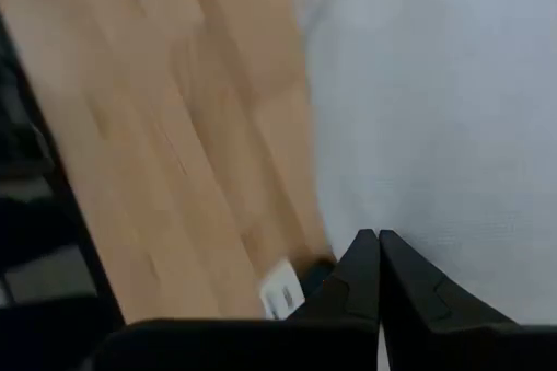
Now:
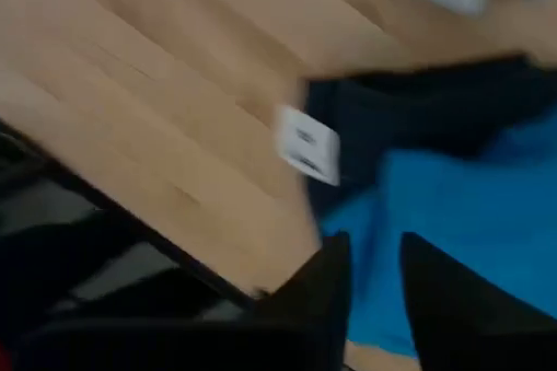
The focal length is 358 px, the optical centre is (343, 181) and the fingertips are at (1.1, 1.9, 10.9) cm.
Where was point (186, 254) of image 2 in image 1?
[109, 287]
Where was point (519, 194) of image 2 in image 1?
out of view
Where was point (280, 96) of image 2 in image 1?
[277, 253]
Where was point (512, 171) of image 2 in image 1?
out of view
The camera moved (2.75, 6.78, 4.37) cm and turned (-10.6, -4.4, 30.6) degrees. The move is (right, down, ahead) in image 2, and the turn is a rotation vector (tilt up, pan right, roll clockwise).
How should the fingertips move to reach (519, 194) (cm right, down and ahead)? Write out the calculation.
Same point in image 1: out of view, so can't triangulate
Depth by eye ≈ 15.8 cm
Right of the camera = (x − centre x) × depth / focal length = (519 − 343) × 15.8 / 358 = 7.8 cm
Down from the camera = (y − centre y) × depth / focal length = (194 − 181) × 15.8 / 358 = 0.6 cm
Offset = (right, down, depth) − fingertips = (7.8, 0.6, 15.8) − (1.1, 1.9, 10.9) = (6.7, -1.3, 4.9) cm
Would closing now pinch that exact spot? no
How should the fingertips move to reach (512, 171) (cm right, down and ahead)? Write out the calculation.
Same point in image 1: out of view, so can't triangulate
Depth by eye ≈ 16.2 cm
Right of the camera = (x − centre x) × depth / focal length = (512 − 343) × 16.2 / 358 = 7.6 cm
Down from the camera = (y − centre y) × depth / focal length = (171 − 181) × 16.2 / 358 = -0.5 cm
Offset = (right, down, depth) − fingertips = (7.6, -0.5, 16.2) − (1.1, 1.9, 10.9) = (6.5, -2.4, 5.3) cm
Would closing now pinch that exact spot? no
